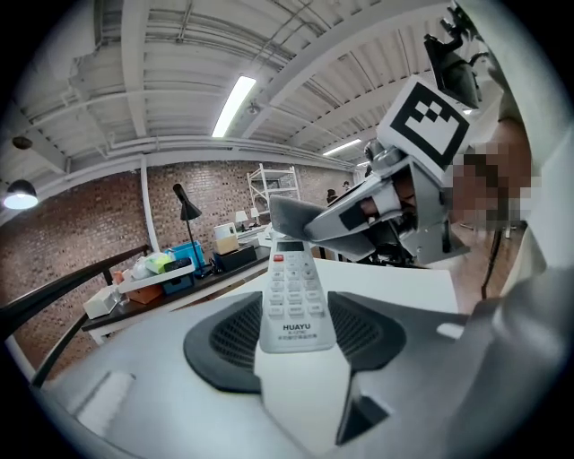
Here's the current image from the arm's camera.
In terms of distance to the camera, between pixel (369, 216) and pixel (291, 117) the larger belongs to pixel (291, 117).
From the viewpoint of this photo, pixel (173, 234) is 1.891 meters away.
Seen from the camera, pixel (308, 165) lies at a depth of 4.139 meters.
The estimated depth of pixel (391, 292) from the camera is 0.259 meters.
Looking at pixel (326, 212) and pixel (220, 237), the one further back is pixel (220, 237).
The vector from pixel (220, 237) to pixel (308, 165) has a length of 3.863 meters.
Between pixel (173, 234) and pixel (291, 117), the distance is 3.159 meters.
